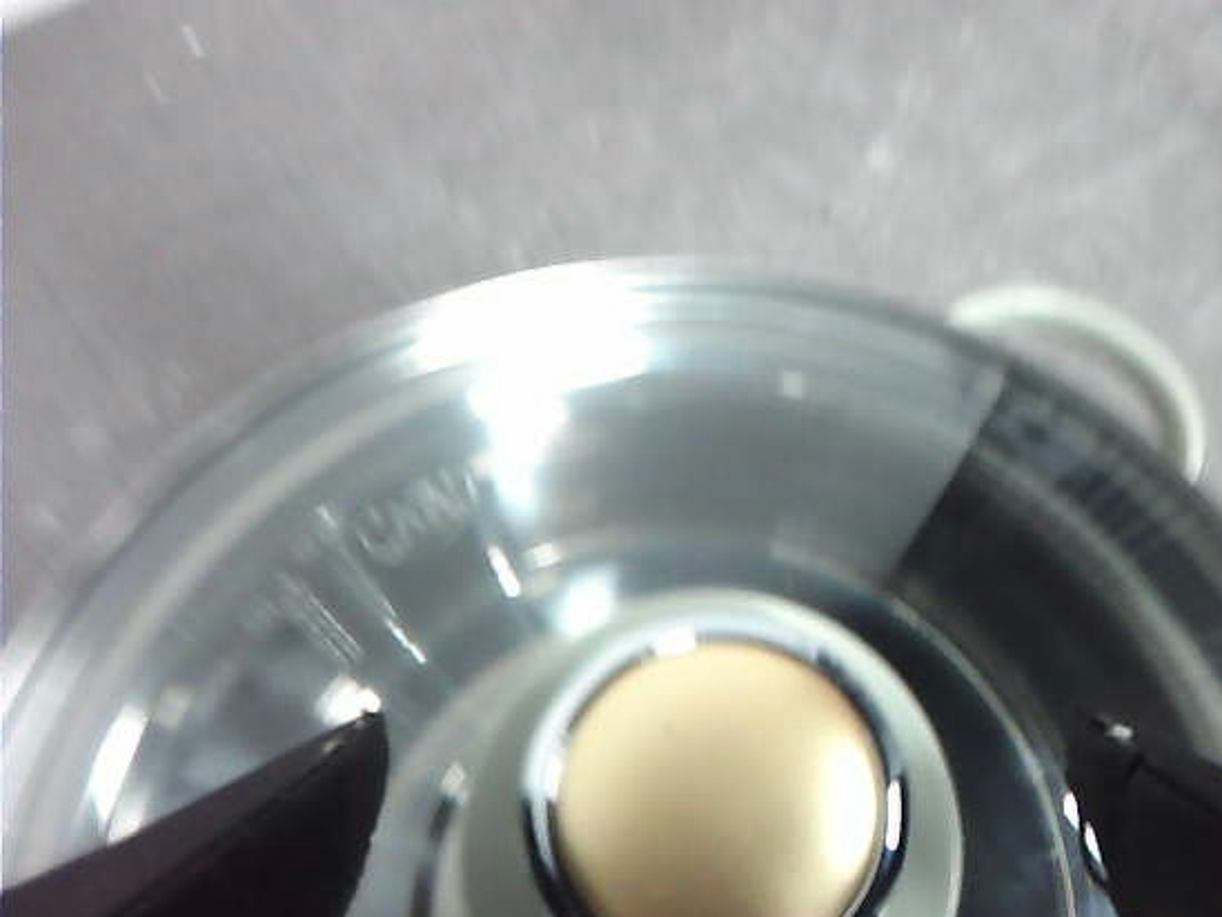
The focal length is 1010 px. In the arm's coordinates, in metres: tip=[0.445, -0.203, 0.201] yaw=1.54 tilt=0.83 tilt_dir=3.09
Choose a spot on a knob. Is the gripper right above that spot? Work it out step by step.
Knob: at (717, 813)
Going straight down, the gripper lands at: (728, 739)
Error right in the picture ~ -0.002 m
Error up in the picture ~ -0.011 m
Picture right, in the arm's axes = (cos(yaw), sin(yaw)) = (cos(1.54), sin(1.54)) = (0.031, 1.000)
Picture up, in the arm's axes = (-sin(yaw), cos(yaw)) = (-1.000, 0.031)
Move = error right * picture right + error up * picture up = -0.002 * (0.031, 1.000) + (-0.011) * (-1.000, 0.031) = (0.011, -0.002) m
New position = tip + move = (0.445, -0.203) + (0.011, -0.002) = (0.456, -0.205) m
Length of the move = sqrt(0.011**2 + (-0.002)**2) = 0.011 m
Lined up (within 0.02 m)? 0.011 < 0.02, so yes
